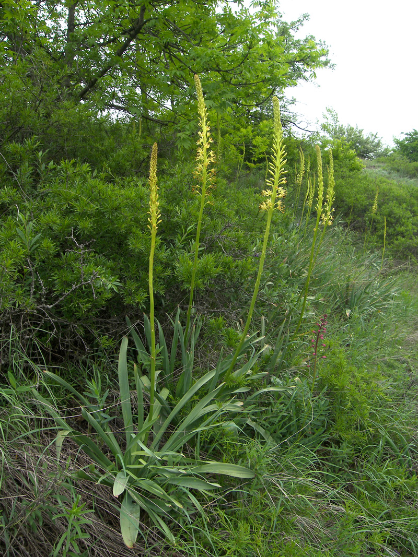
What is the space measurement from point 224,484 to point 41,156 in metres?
3.06

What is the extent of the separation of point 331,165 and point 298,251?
2367mm

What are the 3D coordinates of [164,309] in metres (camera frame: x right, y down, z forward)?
(-0.40, 0.28, 3.36)

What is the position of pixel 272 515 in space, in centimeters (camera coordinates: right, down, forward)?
(37, 138, 218)

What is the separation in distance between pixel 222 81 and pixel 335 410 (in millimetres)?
4368

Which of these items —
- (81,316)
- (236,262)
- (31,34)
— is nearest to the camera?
(81,316)

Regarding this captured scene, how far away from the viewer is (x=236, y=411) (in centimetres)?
257

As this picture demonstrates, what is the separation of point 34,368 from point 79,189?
4.60 feet

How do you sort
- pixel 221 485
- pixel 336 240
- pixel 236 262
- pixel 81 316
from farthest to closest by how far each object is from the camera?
pixel 336 240
pixel 236 262
pixel 81 316
pixel 221 485

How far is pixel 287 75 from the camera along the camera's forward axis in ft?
30.7

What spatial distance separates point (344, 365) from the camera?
309cm

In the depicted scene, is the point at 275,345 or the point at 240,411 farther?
the point at 275,345

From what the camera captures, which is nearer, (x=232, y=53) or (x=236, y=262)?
(x=236, y=262)

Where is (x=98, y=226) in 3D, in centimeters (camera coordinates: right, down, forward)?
(-89, -42, 302)

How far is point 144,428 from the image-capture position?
6.76 ft

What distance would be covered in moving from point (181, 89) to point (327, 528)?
16.6 feet

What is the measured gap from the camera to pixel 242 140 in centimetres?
675

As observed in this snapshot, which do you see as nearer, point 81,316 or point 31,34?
point 81,316

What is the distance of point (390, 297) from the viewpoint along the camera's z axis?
5676 mm

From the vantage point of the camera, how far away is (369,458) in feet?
9.04

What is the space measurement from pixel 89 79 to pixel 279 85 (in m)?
2.79

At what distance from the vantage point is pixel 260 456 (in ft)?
7.62

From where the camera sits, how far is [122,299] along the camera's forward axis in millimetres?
3098
